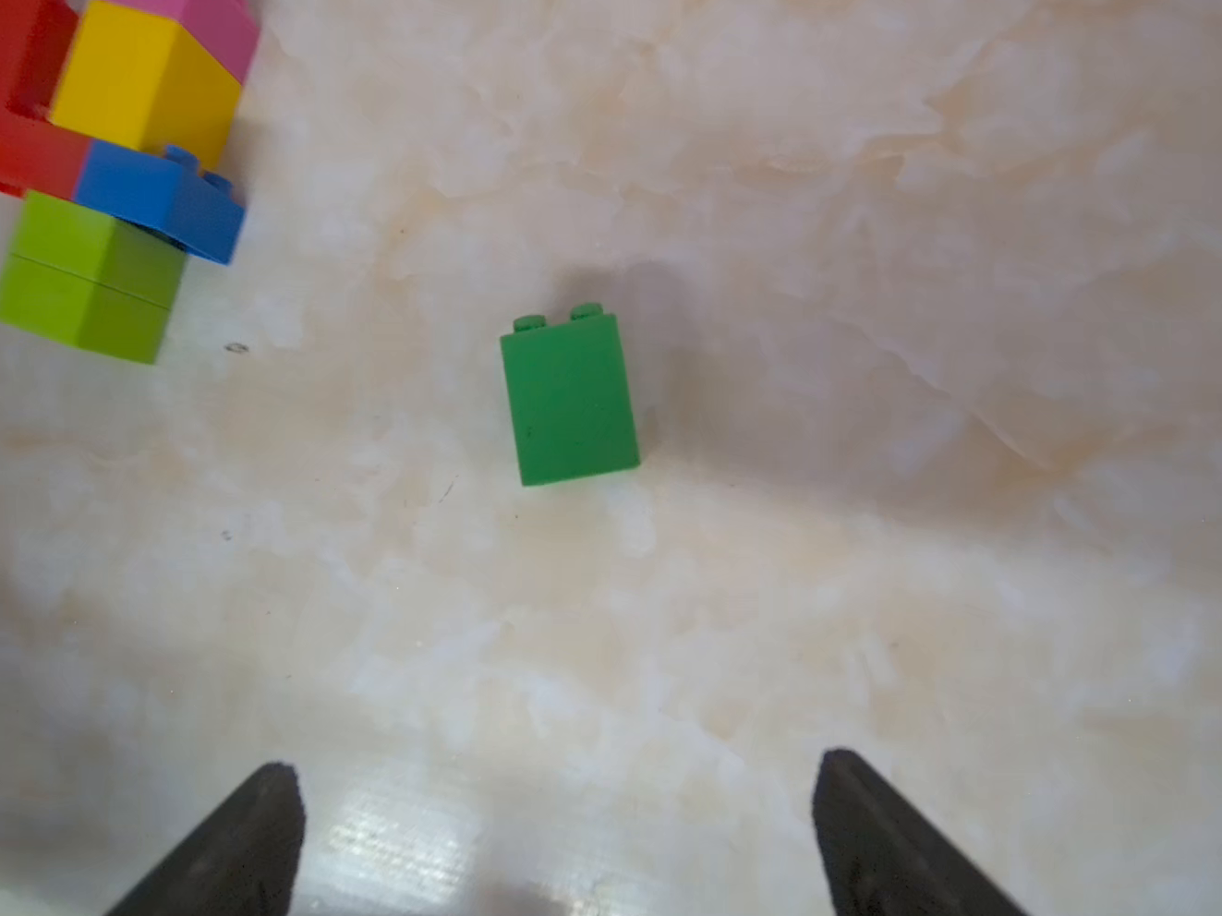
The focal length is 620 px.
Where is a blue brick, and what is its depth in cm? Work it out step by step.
Location: (152, 191)
Endpoints: (148, 230), (183, 150)
Size in pixels = sqrt((183 - 148)^2 + (230 - 150)^2) = 87 px
Actual size ≈ 2.6 cm
Depth = focal length * actual size / size in pixels = 620 * 2.6 / 87 = 18.5 cm
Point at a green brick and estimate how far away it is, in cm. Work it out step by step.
Location: (565, 364)
Endpoints: (509, 403), (627, 384)
Size in pixels = sqrt((627 - 509)^2 + (403 - 384)^2) = 120 px
Actual size ≈ 3.2 cm
Depth = focal length * actual size / size in pixels = 620 * 3.2 / 120 = 16.5 cm
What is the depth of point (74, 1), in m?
0.227
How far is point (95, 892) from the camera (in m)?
0.206
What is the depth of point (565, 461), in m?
0.164
